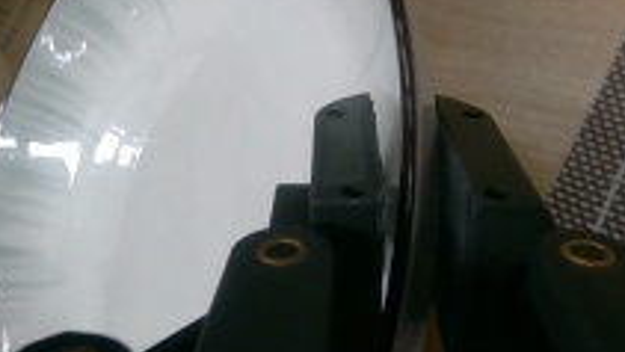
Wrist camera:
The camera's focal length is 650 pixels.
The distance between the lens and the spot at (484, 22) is 168 mm.
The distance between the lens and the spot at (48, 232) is 226 mm.
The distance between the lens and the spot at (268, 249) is 75 mm.
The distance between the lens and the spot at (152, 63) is 215 mm.
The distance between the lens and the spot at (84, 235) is 224 mm.
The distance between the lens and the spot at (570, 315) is 62 mm.
